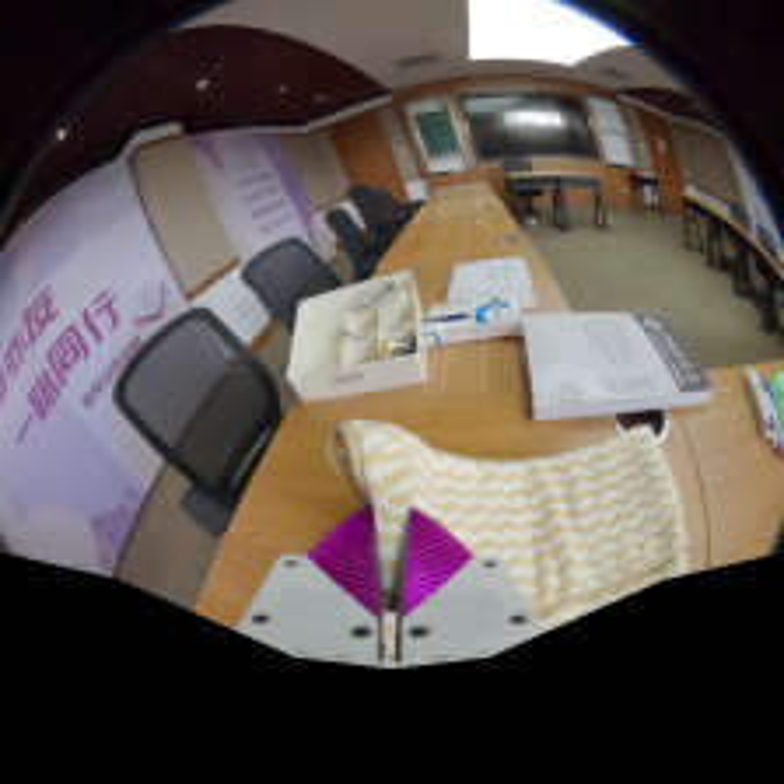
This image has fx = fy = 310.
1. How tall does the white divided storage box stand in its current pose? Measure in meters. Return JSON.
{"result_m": 0.104}
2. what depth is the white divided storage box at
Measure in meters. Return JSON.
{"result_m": 0.468}
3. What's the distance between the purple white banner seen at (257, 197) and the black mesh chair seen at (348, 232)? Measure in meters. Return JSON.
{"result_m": 2.281}
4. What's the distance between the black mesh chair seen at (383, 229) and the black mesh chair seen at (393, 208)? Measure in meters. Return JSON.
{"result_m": 0.814}
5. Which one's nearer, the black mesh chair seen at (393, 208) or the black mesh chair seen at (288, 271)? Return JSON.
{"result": "black mesh chair seen at (288, 271)"}
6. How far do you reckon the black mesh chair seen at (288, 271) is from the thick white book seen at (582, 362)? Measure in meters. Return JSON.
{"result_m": 1.242}
